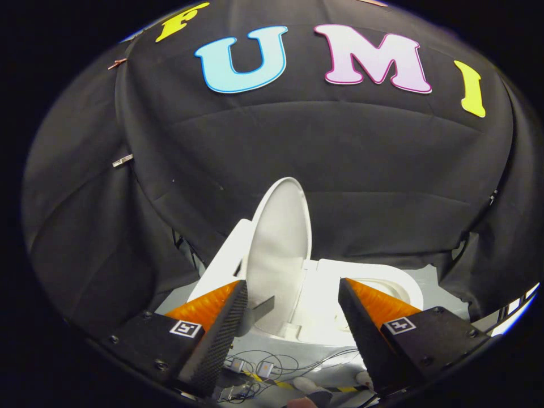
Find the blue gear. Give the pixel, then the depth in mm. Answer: I don't see the blue gear anywhere in the frame.
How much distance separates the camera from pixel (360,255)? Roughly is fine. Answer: It's 895 mm away.
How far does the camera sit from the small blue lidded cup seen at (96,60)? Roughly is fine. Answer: This photo doesn't show any small blue lidded cup.
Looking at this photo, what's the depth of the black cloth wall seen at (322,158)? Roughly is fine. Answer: It's roughly 615 mm from the lens.
